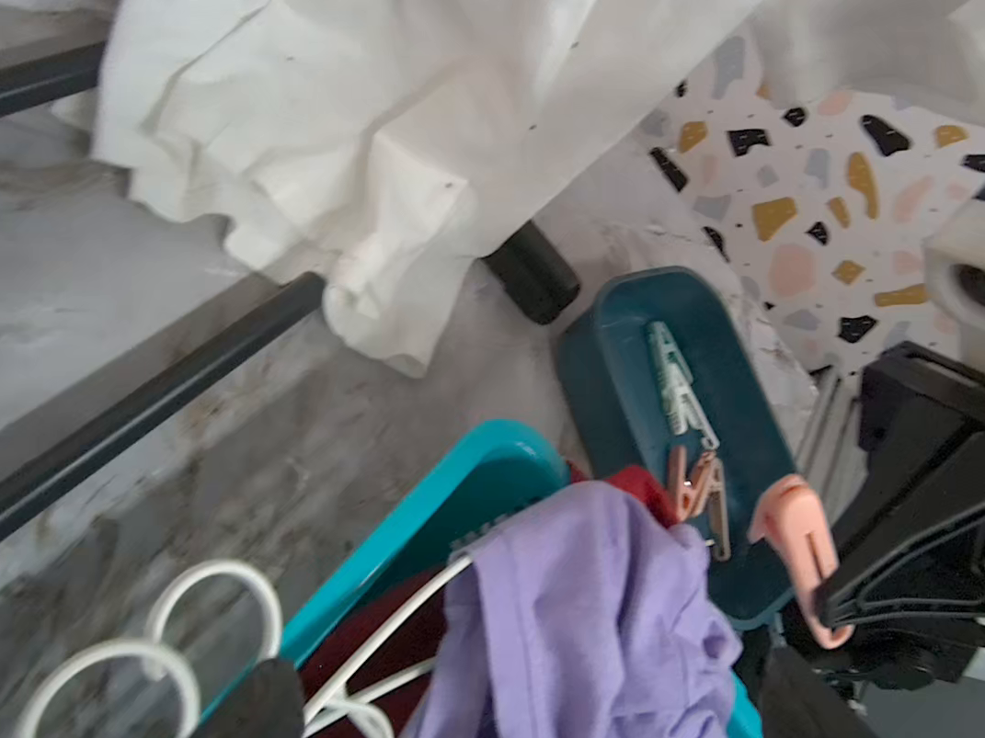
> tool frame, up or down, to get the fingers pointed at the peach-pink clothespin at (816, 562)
Down.
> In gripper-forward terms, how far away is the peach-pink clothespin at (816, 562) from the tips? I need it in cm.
9.5 centimetres.
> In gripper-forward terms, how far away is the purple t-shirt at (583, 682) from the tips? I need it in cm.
9.9 centimetres.
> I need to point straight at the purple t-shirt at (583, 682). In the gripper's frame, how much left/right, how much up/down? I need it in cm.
2.0 centimetres to the right, 13.8 centimetres down.
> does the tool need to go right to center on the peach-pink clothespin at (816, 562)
Yes.
